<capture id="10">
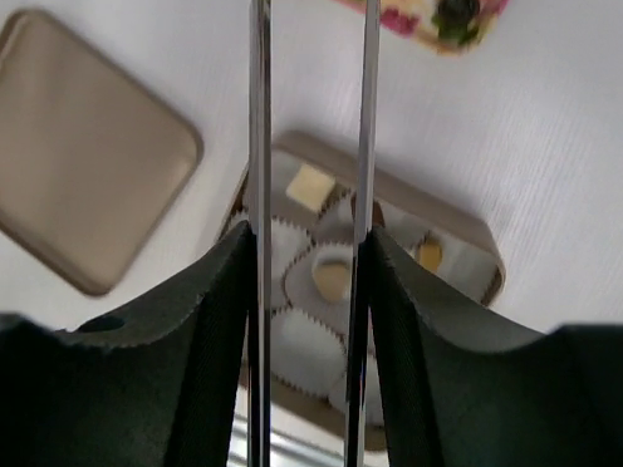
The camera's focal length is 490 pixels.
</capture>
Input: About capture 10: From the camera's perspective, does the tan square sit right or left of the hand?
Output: left
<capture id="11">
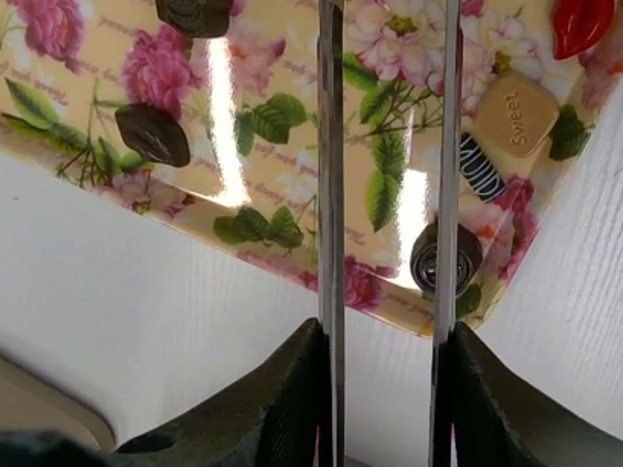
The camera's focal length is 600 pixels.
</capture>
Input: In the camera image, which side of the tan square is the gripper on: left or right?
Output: left
